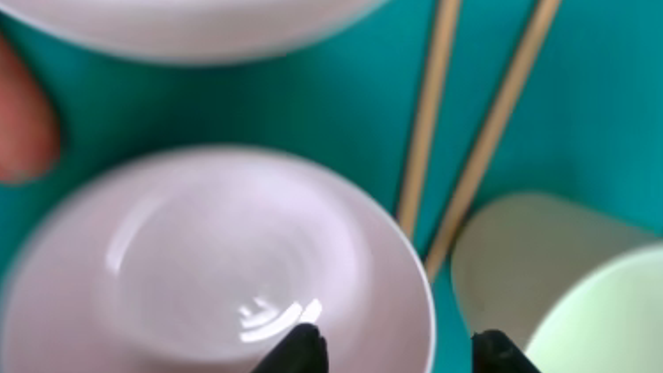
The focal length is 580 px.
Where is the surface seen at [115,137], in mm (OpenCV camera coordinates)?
(-70, -17, 197)

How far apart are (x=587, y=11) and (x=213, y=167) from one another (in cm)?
14.4

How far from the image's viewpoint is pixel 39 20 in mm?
166

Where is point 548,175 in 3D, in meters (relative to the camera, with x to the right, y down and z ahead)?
(0.084, -0.004, 0.214)

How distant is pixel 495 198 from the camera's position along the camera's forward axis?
21.3cm

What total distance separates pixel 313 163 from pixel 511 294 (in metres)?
0.083

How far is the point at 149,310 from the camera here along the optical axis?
20.5 centimetres

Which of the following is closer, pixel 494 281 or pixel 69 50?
pixel 494 281

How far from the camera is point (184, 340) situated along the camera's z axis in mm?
212

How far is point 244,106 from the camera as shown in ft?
0.647

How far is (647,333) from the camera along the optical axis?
0.595 ft

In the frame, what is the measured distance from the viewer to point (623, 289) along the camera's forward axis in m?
0.194

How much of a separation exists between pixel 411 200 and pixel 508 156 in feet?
0.134

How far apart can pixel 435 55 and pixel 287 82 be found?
0.052 meters

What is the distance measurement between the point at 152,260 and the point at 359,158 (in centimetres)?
7.8

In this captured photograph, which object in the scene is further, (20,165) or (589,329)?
(589,329)

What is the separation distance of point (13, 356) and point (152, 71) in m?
0.091

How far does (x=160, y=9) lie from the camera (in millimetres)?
177

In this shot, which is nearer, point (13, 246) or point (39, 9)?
point (39, 9)

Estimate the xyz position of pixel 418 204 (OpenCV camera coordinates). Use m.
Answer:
(0.033, 0.006, 0.212)

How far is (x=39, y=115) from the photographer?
176 millimetres
